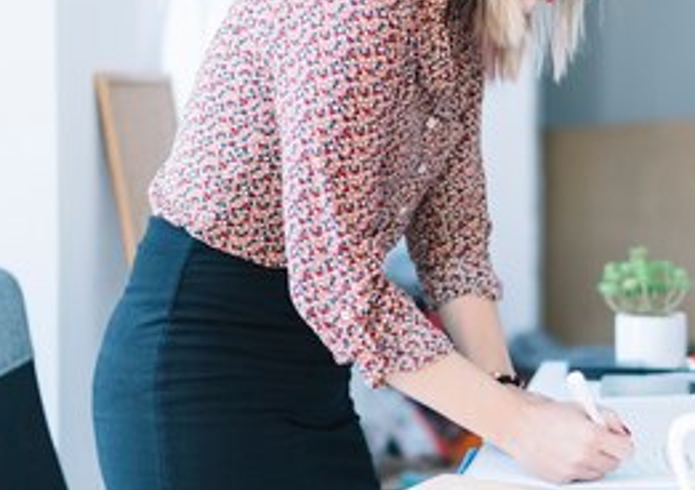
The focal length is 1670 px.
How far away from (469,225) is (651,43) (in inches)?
235

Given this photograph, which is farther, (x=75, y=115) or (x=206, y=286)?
(x=75, y=115)

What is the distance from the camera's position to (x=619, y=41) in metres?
7.69

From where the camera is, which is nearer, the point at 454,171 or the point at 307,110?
the point at 307,110

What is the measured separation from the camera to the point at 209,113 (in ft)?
5.33

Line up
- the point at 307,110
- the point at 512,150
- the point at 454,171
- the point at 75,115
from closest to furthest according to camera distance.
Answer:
the point at 307,110 → the point at 454,171 → the point at 75,115 → the point at 512,150

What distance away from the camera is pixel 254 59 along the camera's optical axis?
5.18 feet

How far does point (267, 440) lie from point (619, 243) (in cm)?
499

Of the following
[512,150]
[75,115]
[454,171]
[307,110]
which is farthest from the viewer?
[512,150]

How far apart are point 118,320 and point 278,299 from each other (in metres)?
0.17

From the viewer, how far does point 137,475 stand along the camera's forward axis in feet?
5.44

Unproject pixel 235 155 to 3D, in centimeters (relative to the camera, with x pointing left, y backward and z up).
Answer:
(11, -161, 9)

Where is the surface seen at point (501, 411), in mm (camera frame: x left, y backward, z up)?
(-145, -1566, -156)

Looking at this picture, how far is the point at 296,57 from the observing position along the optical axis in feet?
4.92

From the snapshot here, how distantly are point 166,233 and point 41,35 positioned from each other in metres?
1.12

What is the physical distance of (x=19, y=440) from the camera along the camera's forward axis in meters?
2.18

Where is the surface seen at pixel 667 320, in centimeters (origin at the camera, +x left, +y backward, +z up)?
(-49, -256, -12)

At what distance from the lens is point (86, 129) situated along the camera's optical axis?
2857 millimetres

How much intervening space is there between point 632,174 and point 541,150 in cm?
37

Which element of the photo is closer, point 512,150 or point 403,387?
point 403,387

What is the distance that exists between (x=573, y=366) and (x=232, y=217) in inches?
40.0

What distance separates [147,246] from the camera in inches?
66.7

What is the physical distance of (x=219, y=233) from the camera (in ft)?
5.38
